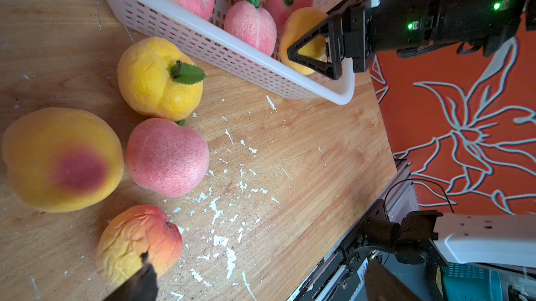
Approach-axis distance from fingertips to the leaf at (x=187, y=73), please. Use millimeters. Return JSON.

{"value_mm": 144}

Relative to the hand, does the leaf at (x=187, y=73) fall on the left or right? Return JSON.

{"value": "left"}

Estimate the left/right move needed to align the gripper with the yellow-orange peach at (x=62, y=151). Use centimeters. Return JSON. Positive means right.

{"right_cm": -13.6}

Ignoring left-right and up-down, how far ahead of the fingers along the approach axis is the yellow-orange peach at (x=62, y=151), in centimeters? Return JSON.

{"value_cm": 6.6}

